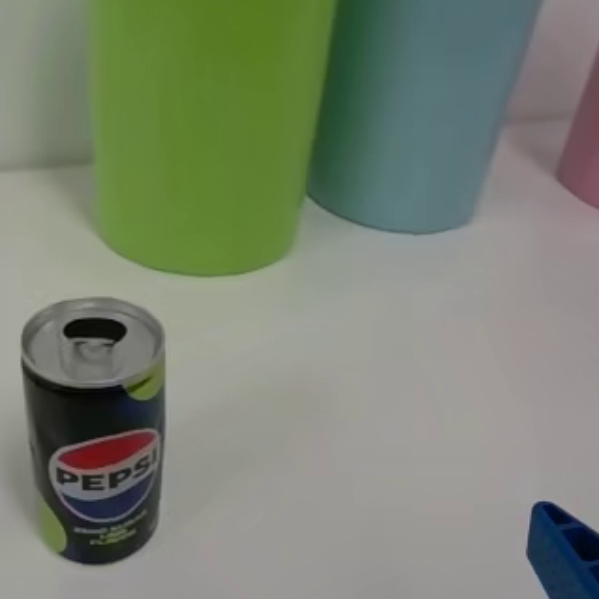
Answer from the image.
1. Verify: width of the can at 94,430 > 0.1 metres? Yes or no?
no
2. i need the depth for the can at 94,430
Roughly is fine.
0.26 metres
